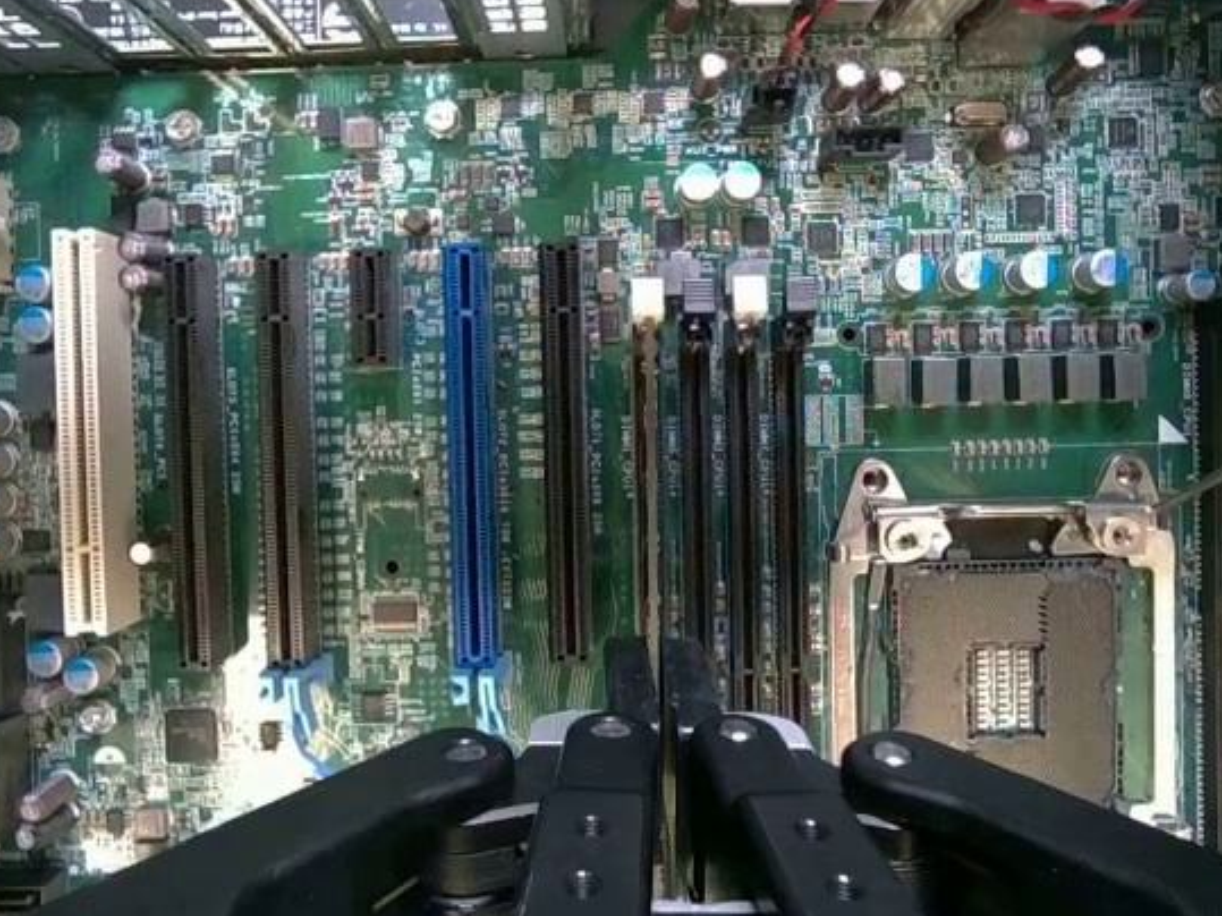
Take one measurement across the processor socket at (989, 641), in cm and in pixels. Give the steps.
Physical span ≈ 7.9 cm
Endpoints: (827, 645), (1179, 638)
Apparent span = √((1179 − 827)² + (645 − 638)²) = 352 px
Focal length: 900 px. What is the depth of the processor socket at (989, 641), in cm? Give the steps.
Depth = focal length × physical span ÷ apparent span = 900 × 7.9 ÷ 352 = 20.2 cm
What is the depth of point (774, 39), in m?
0.196
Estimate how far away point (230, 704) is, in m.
0.203
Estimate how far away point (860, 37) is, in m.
0.196
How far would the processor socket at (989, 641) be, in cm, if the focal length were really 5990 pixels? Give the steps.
Depth = focal length × physical span ÷ apparent span = 5990 × 7.9 ÷ 352 = 134.4 cm
